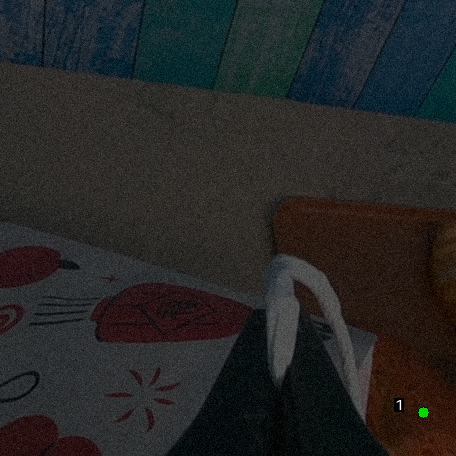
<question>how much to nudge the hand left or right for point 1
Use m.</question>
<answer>0.10 right</answer>
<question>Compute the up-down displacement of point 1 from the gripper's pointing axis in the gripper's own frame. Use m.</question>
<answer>0.25 down</answer>
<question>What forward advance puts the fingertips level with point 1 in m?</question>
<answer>0.17</answer>
